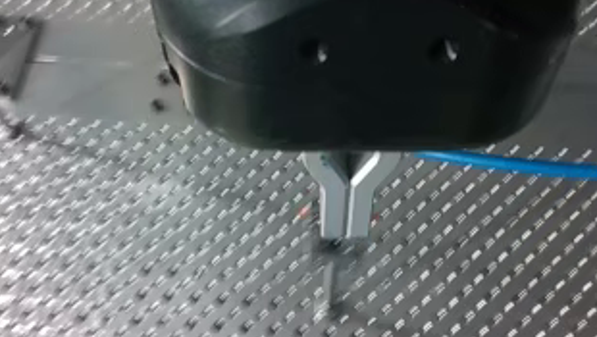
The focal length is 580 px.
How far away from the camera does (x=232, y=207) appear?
47.0cm

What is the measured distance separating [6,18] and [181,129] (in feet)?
0.723

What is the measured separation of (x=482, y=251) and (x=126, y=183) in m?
0.290

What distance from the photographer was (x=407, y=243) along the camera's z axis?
1.486 feet

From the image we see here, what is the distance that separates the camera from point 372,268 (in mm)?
443

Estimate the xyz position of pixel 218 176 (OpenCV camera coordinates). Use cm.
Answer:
(-6.6, 0.6, 48.6)

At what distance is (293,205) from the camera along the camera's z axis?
0.471m

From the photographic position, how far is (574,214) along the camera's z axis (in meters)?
0.464

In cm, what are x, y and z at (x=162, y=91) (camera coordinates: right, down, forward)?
(-12.2, -6.9, 53.1)

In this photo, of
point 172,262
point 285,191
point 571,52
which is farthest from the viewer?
point 571,52

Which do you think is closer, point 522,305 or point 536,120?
point 522,305

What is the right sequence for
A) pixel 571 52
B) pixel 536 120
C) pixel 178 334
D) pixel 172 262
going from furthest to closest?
pixel 571 52, pixel 536 120, pixel 172 262, pixel 178 334

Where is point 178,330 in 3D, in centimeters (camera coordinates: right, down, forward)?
(-8.7, 11.7, 42.1)

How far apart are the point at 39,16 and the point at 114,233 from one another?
255mm

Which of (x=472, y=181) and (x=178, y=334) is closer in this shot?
(x=178, y=334)

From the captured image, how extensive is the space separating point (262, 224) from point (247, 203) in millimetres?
23

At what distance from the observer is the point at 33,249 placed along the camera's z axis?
45.4 centimetres

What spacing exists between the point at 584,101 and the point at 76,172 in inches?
17.45

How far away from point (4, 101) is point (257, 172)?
23.8cm

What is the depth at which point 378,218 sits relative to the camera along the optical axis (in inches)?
18.27

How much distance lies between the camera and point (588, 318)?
423 millimetres

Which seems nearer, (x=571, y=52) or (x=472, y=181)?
(x=472, y=181)

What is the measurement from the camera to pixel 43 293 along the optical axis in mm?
437
